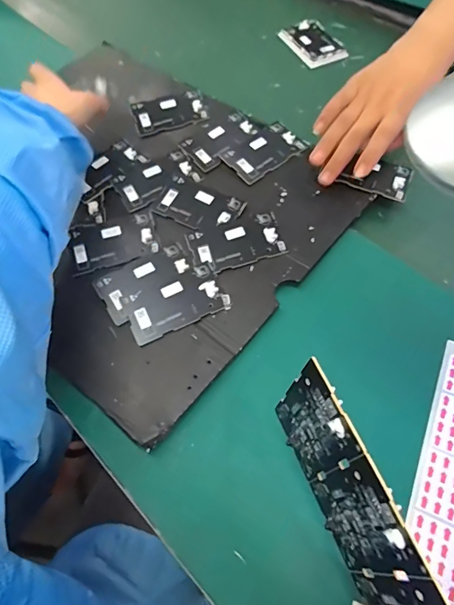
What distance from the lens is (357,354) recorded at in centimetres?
38.2

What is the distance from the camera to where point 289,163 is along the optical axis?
49.4 centimetres

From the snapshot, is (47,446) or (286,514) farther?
(47,446)

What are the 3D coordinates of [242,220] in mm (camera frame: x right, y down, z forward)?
(17, -90, 443)

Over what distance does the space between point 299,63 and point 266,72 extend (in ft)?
0.180

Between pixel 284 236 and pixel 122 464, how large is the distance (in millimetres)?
274

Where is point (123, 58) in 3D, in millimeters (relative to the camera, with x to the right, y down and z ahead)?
(-161, -380, 626)

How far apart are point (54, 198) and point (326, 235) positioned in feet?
0.897

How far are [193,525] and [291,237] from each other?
0.290 metres

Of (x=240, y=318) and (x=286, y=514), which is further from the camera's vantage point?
(x=240, y=318)

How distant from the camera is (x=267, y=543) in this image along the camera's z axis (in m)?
0.309

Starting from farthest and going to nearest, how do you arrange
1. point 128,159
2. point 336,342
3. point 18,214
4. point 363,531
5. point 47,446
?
point 47,446 > point 128,159 > point 336,342 > point 18,214 > point 363,531

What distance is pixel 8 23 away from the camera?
822mm

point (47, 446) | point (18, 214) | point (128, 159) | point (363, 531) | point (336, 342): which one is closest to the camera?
point (363, 531)

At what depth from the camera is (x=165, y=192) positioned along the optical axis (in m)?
0.472

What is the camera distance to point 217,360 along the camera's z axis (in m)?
0.371

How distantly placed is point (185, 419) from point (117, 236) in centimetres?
21.4

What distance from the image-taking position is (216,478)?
335 mm

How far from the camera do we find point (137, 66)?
2.016 feet

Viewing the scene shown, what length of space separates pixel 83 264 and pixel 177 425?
200mm

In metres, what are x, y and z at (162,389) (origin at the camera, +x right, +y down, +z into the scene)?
(-0.058, 0.078, 0.358)

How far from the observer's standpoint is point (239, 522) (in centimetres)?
31.8

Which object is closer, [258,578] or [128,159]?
[258,578]
